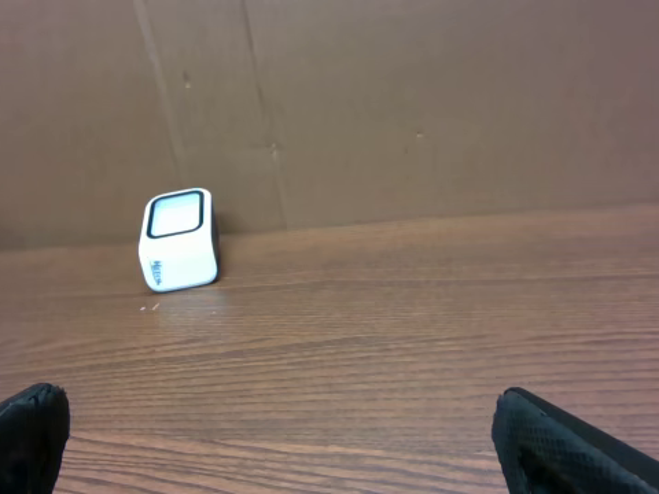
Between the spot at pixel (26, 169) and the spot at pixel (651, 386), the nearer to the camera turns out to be the spot at pixel (651, 386).
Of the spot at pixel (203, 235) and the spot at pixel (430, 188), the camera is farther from the spot at pixel (430, 188).
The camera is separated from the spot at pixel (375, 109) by 0.559 meters.
